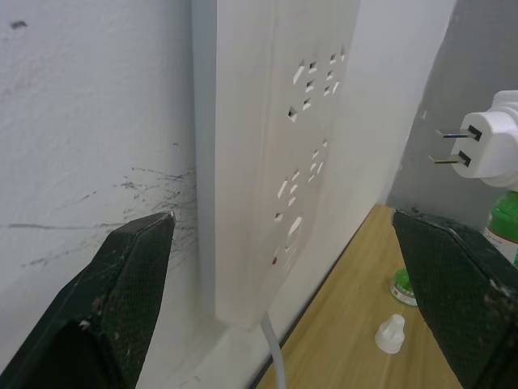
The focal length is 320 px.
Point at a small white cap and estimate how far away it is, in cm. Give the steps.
Pixel: (389, 335)
Edge pixels: (383, 351), (400, 315)
Span in pixels = sqrt((400 - 383)^2 + (351 - 315)^2) = 40 px
Real span: about 4.1 cm
Depth = focal length * real span / span in pixels = 320 * 4.1 / 40 = 32.8 cm
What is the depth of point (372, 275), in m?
0.427
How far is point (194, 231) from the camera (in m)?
0.126
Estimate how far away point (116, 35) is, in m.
0.081
